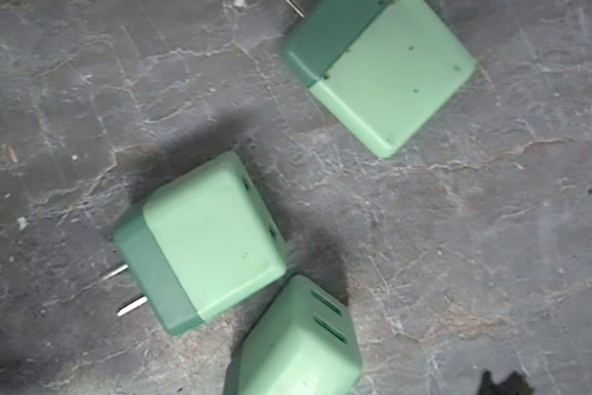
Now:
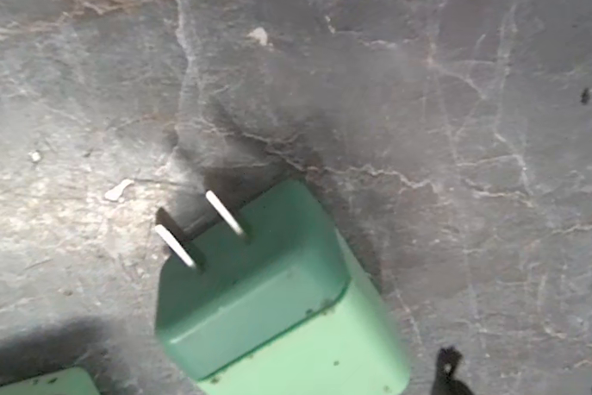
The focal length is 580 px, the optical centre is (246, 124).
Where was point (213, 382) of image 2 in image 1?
[325, 78]
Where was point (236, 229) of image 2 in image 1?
out of view
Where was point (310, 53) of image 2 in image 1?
out of view
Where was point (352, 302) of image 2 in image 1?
out of view
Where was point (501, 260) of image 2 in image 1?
[539, 0]
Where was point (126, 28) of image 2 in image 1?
out of view
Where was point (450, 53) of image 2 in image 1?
out of view
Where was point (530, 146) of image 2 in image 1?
out of view
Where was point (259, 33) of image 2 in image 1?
out of view
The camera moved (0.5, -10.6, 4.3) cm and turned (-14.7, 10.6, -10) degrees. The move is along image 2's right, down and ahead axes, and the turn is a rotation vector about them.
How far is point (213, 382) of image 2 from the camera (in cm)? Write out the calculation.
Match in image 1: (325, 78)
Lens distortion: small, but non-square pixels can throw off triangulation
Estimated depth ≈ 12.4 cm
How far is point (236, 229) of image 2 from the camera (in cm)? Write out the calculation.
Match in image 1: out of view, so can't triangulate
Estimated depth ≈ 13.0 cm
